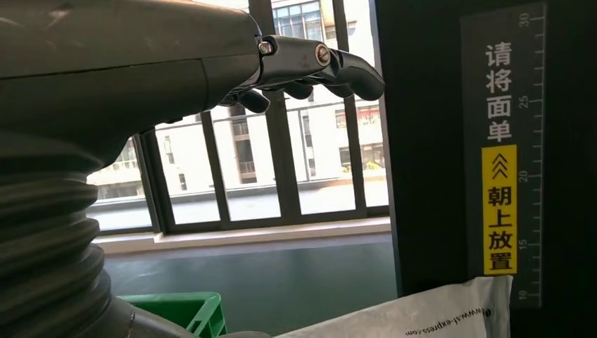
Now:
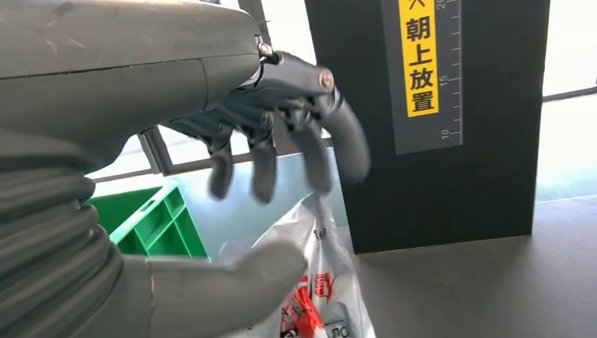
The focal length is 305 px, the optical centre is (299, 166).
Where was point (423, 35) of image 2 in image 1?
[504, 202]
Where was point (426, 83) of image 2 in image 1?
[505, 245]
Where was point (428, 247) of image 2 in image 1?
out of view
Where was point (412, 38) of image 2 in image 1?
[494, 203]
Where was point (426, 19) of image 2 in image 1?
[508, 189]
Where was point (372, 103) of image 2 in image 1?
[448, 257]
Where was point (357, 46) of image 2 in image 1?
[438, 204]
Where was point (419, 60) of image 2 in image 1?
[499, 224]
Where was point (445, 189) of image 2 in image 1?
out of view
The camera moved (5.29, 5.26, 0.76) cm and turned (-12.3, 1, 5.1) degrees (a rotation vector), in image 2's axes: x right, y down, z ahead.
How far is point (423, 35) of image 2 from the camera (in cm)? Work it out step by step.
Match in image 1: (504, 202)
Lens distortion: small
Without the rotation = (504, 202) rotated by (12.3, -1, -5.1) degrees = (497, 118)
Shift in y = 118 − 35 = 83 px
Pixels from centre = 118 − 166 = -48 px
Depth = (focal length × move down − pixels from centre × move ahead) ÷ shift = (305 × 5.26 − (-48) × 0.76) ÷ 83 = (1604.3 − (-36.48)) ÷ 83 = 1640.78 ÷ 83 = 19.8 cm
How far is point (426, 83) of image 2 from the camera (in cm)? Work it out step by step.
Match in image 1: (505, 245)
Lens distortion: small
Without the rotation = (505, 245) rotated by (12.3, -1, -5.1) degrees = (495, 160)
Shift in y = 160 − 83 = 77 px
Pixels from centre = 160 − 166 = -6 px
Depth = (focal length × move down − pixels from centre × move ahead) ÷ shift = (305 × 5.26 − (-6) × 0.76) ÷ 77 = (1604.3 − (-4.56)) ÷ 77 = 1608.86 ÷ 77 = 20.9 cm
